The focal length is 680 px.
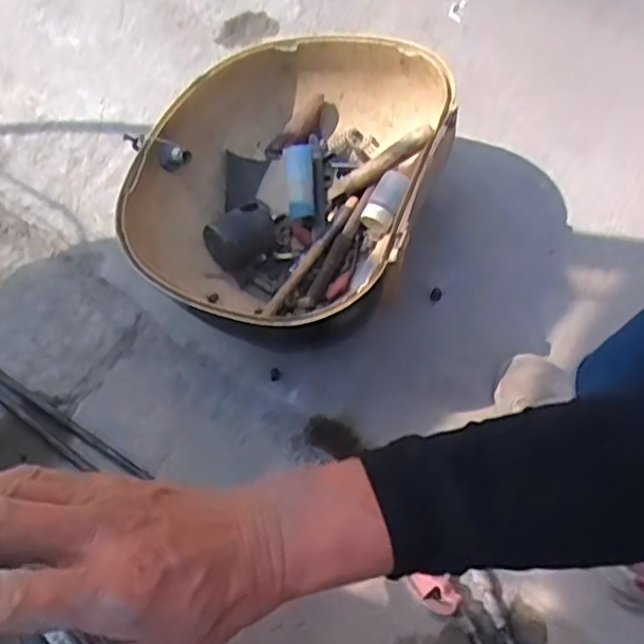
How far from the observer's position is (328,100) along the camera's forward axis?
2.976ft

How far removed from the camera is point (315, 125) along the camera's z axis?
0.923 meters

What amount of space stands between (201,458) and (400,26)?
856 mm

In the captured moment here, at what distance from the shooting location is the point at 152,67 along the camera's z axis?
102.1 cm

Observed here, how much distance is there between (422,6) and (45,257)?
0.734 metres

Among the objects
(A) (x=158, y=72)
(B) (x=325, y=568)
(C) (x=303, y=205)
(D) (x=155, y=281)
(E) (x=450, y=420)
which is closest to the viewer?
(B) (x=325, y=568)

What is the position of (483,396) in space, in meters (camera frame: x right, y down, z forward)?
(0.186, 0.086, 0.790)

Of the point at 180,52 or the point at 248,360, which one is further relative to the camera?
the point at 180,52

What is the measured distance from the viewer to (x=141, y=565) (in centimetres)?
27.2

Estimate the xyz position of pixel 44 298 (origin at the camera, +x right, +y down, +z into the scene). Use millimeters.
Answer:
(-343, -29, 845)

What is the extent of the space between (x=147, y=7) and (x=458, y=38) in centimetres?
51.6

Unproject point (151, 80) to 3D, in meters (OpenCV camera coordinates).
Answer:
(-0.251, -0.355, 1.005)

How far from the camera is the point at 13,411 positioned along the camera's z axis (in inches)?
30.50

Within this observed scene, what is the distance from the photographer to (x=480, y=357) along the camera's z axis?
0.810 meters

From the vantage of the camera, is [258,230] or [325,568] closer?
[325,568]

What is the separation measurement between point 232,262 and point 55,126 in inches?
14.98

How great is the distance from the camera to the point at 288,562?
0.318 metres

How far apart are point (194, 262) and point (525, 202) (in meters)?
0.458

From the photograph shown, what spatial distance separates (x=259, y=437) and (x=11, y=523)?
1.671ft

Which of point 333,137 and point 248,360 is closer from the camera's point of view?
point 248,360

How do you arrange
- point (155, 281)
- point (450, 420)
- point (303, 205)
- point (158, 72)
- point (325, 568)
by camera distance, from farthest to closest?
point (158, 72) > point (303, 205) > point (450, 420) > point (155, 281) > point (325, 568)

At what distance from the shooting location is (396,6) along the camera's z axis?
1150 mm

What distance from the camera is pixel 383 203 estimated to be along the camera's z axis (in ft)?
2.724
